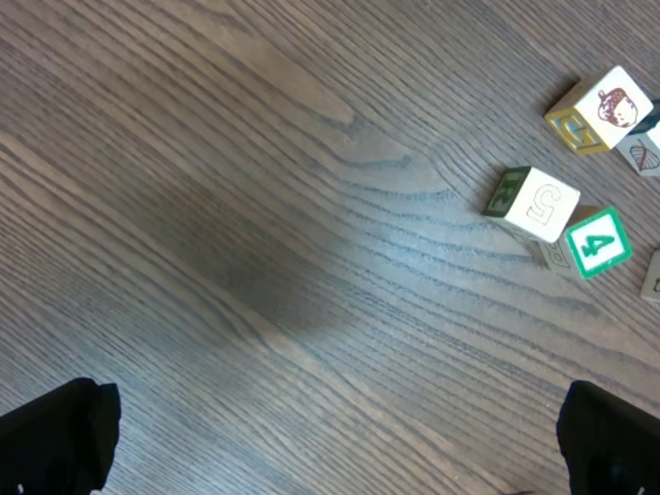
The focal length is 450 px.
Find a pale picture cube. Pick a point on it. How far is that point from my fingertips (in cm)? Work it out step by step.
Where the fingertips would meet: pixel (317, 406), depth: about 9.5 cm
Pale picture cube: pixel (532, 204), depth: about 22.5 cm
Forward = object depth - fingertip depth = 22.5 - 9.5 = 13.0 cm
Right of the fingertips: about 10.8 cm
Down from the fingertips: about -5.6 cm
Straight-line distance = sqrt(forward^2 + right^2 + down^2) = sqrt(13.0^2 + 10.8^2 + (-5.6)^2) = 17.8 cm
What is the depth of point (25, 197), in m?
0.240
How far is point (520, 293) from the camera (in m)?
0.262
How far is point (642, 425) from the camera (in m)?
0.070
